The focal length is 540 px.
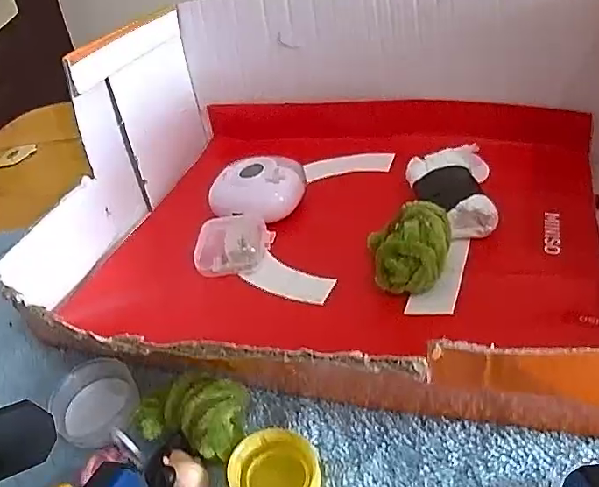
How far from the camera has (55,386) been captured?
22.9 centimetres

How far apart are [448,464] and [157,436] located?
0.10m

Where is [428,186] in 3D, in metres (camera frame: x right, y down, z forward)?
(0.064, -0.030, 0.265)

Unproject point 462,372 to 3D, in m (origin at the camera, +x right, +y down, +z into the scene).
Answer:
(0.044, 0.034, 0.138)

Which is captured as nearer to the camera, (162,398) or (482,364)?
(482,364)

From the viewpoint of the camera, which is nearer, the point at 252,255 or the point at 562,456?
the point at 562,456

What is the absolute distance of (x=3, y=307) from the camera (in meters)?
0.29

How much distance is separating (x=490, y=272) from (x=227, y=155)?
0.691 feet

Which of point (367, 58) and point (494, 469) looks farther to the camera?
point (367, 58)

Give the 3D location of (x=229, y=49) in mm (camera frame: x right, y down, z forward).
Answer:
(-49, -131, 347)

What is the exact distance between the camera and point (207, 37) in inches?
13.58

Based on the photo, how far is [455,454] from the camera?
16.5 centimetres

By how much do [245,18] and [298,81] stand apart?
55 mm

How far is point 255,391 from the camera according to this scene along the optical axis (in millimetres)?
205

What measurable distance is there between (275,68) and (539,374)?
272 millimetres

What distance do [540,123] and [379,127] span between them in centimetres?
10.1

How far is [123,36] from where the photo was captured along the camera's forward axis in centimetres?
29.3

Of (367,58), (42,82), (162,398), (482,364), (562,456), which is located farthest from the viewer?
(42,82)

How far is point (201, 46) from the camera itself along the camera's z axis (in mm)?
350

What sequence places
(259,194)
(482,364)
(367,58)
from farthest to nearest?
(367,58) > (259,194) > (482,364)

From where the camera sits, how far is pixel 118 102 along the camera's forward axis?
0.979 feet

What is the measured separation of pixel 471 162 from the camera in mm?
293

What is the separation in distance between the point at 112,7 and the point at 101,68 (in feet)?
4.64
